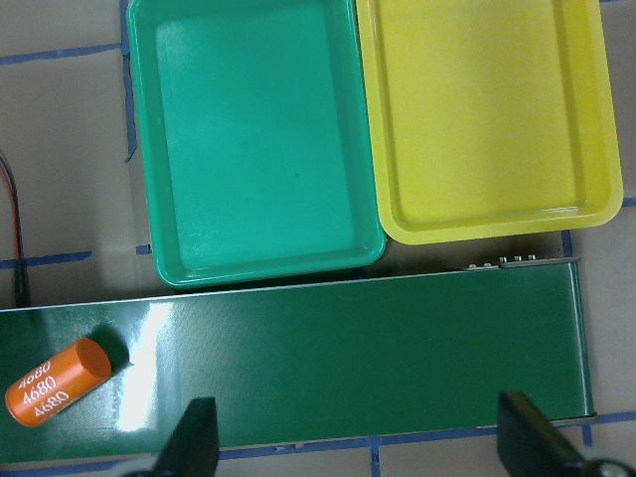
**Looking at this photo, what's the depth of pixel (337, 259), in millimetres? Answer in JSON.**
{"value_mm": 497}

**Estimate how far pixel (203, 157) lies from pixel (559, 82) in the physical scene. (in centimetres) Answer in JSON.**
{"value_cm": 41.2}

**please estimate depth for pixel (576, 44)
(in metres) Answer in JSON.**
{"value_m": 0.508}

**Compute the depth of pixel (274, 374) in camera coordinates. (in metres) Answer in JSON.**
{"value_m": 0.446}

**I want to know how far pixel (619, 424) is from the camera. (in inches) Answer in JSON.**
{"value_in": 20.0}

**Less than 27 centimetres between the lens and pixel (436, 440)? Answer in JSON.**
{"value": false}

